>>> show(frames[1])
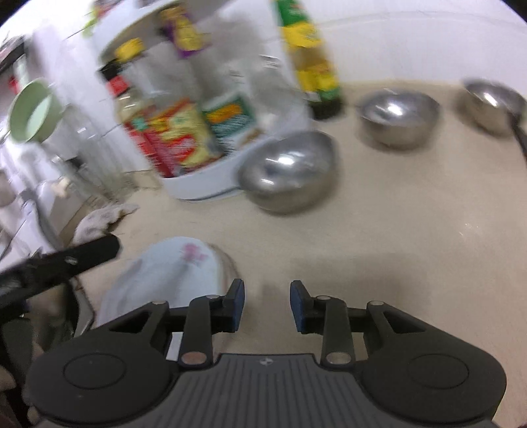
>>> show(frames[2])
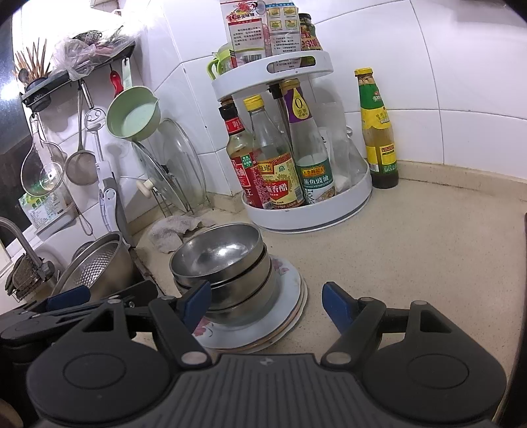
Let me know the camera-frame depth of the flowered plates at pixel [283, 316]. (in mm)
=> Approximately 271 mm
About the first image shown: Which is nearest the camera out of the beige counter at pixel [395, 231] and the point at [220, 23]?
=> The beige counter at pixel [395, 231]
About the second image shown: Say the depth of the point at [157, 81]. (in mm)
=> Approximately 587 mm
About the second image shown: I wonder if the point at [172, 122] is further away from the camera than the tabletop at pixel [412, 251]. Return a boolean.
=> True
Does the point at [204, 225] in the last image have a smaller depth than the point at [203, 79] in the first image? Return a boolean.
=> False
